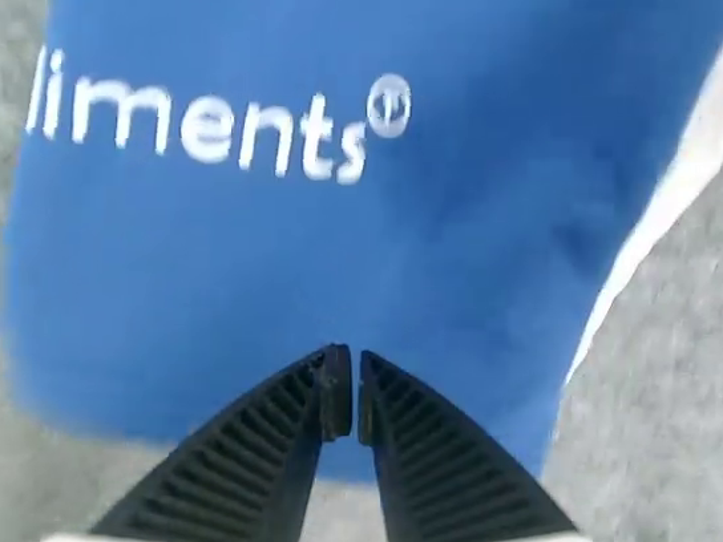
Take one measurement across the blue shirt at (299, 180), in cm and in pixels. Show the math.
True size ≈ 14.4 cm
Opposite edges: (21, 159), (642, 208)
Apparent size = √((642 - 21)² + (208 - 159)²) = 623 px
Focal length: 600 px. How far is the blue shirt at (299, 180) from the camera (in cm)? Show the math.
Distance = focal length × true size / apparent size = 600 × 14.4 / 623 = 13.9 cm
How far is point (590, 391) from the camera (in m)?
0.217
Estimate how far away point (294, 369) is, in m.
0.122
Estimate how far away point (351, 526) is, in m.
0.231
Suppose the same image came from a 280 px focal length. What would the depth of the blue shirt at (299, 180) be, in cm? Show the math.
Distance = focal length × true size / apparent size = 280 × 14.4 / 623 = 6.5 cm
